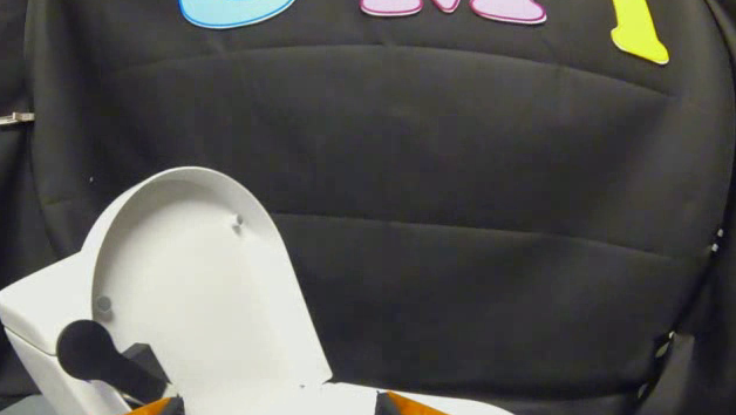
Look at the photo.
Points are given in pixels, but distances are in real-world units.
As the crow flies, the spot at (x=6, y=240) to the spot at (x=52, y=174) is 0.274 meters.
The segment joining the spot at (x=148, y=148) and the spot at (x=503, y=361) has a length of 1.077 meters.
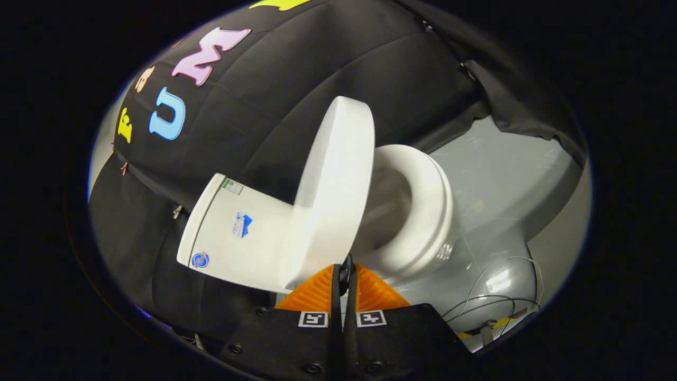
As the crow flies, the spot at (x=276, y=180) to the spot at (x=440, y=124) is 0.990 meters.
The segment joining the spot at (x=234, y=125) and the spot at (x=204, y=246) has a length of 0.633 meters.
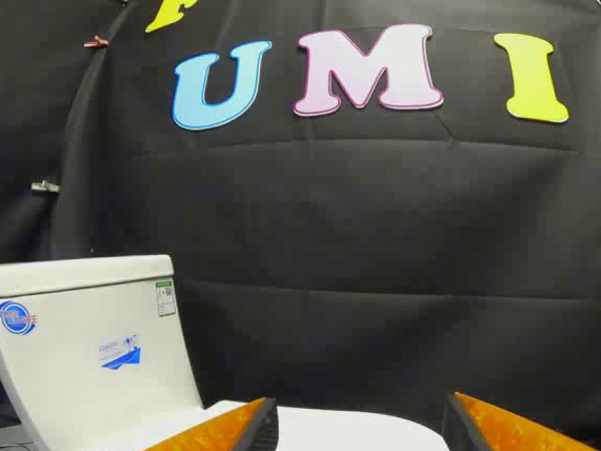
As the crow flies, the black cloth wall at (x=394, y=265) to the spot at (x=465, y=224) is 0.187 meters.
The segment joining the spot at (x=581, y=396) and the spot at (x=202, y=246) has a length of 1.130 meters.
